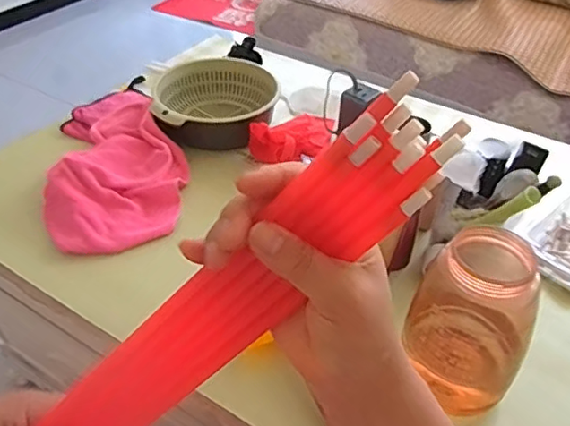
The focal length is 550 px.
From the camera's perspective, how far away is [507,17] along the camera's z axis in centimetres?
158.0

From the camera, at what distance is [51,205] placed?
80.5 centimetres

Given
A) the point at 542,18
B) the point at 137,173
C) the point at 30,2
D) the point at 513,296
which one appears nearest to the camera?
the point at 513,296

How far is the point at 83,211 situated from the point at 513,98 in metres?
1.111

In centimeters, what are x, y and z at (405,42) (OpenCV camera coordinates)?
(32.8, -46.4, 150.8)

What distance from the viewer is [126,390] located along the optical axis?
1.178ft

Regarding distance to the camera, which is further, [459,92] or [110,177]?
[459,92]

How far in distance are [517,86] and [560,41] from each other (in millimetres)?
240

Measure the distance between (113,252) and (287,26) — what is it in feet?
3.716

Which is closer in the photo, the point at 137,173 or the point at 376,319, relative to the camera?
the point at 376,319

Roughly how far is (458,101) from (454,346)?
1041mm

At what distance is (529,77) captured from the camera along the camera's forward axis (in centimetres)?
139.8

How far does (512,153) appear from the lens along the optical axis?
0.745 metres

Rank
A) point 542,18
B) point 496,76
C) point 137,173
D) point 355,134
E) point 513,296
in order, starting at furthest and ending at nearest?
point 542,18 > point 496,76 > point 137,173 > point 513,296 > point 355,134

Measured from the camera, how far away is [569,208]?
86.9 cm

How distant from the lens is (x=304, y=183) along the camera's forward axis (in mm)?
274

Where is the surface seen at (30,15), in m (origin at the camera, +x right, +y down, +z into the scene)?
(-1.131, -0.880, 2.470)

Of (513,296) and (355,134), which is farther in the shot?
(513,296)

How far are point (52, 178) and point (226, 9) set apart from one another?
2.156 metres

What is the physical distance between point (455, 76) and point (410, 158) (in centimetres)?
128.1

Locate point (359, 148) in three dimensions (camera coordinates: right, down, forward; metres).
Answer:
(0.035, -0.031, 0.261)

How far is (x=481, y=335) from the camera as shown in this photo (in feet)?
1.730

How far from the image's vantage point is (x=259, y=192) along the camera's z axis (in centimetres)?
28.6
